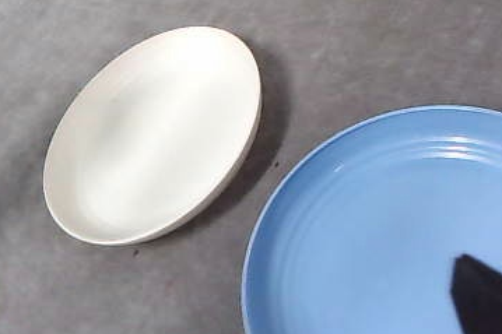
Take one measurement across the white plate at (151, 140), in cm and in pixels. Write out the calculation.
Actual size ≈ 19.8 cm
Edge pixels: (63, 228), (245, 46)
Size in pixels = √((245 - 63)² + (228 - 46)²) = 257 px
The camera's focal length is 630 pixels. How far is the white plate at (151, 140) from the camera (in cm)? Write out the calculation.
Distance = focal length × actual size / size in pixels = 630 × 19.8 / 257 = 48.5 cm
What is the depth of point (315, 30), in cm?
49.9
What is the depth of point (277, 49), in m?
0.508
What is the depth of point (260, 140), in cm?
46.2
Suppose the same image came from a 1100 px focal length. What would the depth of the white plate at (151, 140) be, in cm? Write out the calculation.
Distance = focal length × actual size / size in pixels = 1100 × 19.8 / 257 = 84.7 cm
